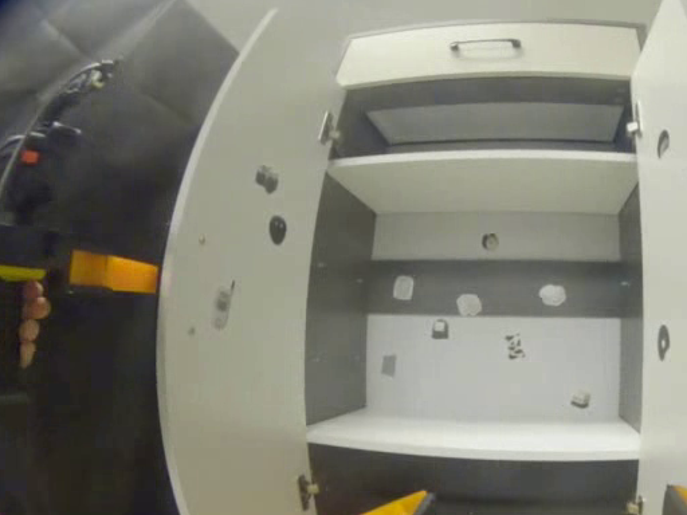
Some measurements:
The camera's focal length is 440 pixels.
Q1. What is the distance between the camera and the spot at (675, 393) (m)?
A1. ~0.297 metres.

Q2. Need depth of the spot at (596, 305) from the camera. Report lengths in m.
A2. ~0.692 metres.

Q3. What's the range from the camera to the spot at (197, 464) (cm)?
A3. ~36.4 centimetres.

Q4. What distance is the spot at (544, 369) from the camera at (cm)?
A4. ~71.0 centimetres.

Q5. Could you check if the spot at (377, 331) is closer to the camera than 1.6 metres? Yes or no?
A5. Yes.

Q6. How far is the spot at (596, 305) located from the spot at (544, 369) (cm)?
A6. ~17.5 centimetres.

